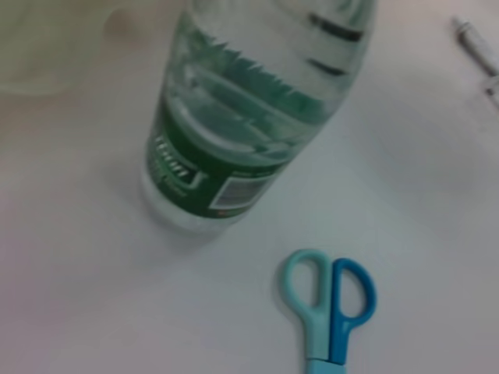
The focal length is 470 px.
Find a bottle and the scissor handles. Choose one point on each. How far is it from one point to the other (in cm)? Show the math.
Bottle: pixel (250, 117), depth ≈ 14.9 cm
Scissor handles: pixel (331, 300), depth ≈ 24.5 cm
Gap across the image ≈ 9.1 cm
Depth gap = 24.5 − 14.9 = 9.6 cm
Total distance = √(gap across the image² + depth gap²) = √(9.1² + 9.6²) = 13.2 cm
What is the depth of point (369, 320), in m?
0.251
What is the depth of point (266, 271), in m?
0.243
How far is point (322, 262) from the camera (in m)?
0.253
